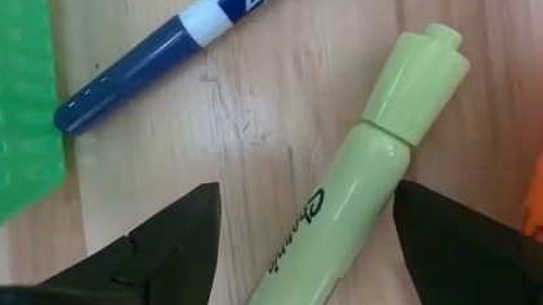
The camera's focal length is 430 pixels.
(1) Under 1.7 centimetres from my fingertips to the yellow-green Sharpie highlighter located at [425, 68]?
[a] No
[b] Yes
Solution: a
